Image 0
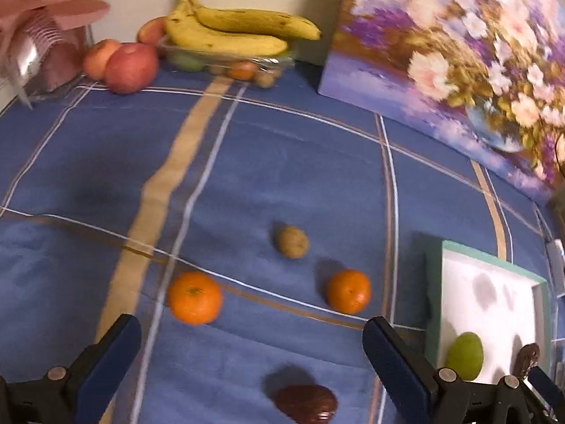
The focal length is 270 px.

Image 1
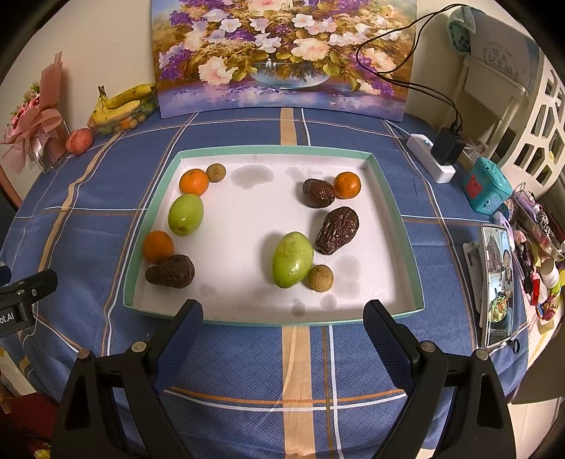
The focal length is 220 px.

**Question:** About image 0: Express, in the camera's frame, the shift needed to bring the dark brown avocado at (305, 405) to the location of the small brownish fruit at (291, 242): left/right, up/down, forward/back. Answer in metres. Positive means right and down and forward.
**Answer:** [-0.005, -0.112, 0.058]

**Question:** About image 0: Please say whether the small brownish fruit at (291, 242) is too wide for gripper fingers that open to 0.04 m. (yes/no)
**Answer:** no

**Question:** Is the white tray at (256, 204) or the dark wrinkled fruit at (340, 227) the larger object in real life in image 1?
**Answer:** white tray

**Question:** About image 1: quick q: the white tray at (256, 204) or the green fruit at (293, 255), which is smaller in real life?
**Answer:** green fruit

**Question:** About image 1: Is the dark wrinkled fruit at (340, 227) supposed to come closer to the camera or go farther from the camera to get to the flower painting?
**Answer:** farther

